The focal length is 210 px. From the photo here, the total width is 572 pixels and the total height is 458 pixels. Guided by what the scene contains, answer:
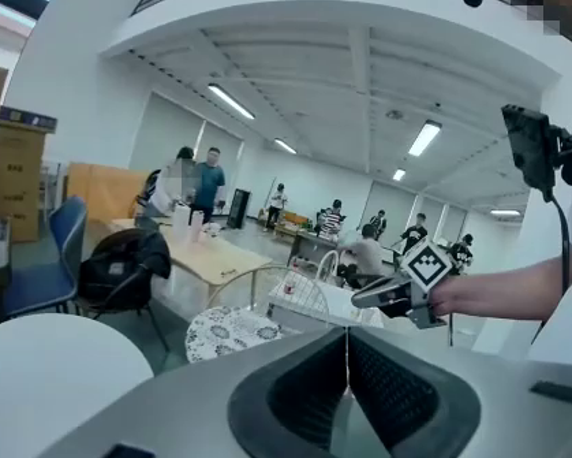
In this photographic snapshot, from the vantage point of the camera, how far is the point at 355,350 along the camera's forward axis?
0.306 ft

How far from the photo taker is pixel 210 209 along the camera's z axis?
4.004 metres

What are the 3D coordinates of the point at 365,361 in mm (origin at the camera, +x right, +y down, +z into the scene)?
(35, 66, 85)

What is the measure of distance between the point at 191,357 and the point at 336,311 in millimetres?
895

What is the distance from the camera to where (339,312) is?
1.256 metres

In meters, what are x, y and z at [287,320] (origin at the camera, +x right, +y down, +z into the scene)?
(-0.009, 0.583, 1.270)

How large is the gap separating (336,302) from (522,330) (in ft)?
4.002

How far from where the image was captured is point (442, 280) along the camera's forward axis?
0.280m

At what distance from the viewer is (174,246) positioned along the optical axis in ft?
5.764

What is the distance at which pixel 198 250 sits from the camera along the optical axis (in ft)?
5.977

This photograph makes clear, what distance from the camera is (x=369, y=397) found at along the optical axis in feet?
0.259

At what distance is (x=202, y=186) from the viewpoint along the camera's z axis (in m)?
3.794

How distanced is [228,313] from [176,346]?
2.854 feet
